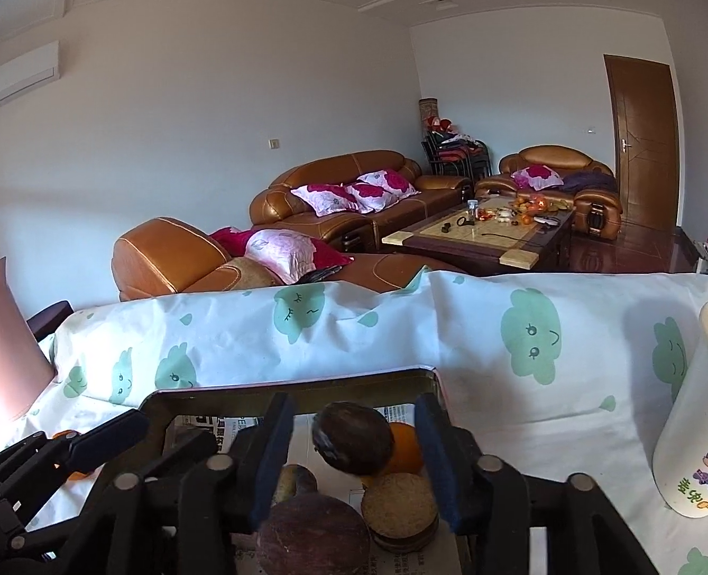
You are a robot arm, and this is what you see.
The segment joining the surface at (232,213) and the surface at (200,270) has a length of 1.58 m.
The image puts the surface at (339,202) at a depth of 2.34 m.
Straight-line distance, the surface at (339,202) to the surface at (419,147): 2.41 m.
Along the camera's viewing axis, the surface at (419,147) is 4.10 m out.
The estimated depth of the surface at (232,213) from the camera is 2.50 m.
